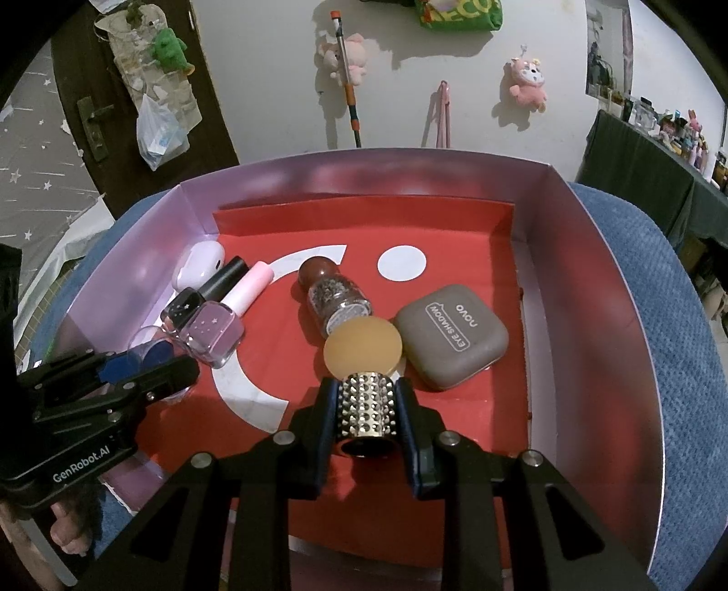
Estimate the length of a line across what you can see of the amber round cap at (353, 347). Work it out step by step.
Physical size ≈ 3.8 cm
Edge pixels: (323, 350), (402, 343)
Apparent size = √((402 - 323)² + (350 - 343)²) = 79 px
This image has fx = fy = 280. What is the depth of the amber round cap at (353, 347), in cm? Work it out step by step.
Depth = focal length · physical size / apparent size = 280 · 3.8 / 79 = 13.5 cm
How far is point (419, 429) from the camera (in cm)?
8.0
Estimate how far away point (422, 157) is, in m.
0.156
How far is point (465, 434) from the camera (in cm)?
11.2
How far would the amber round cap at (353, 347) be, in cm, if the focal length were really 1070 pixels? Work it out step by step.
Depth = focal length · physical size / apparent size = 1070 · 3.8 / 79 = 51.5 cm
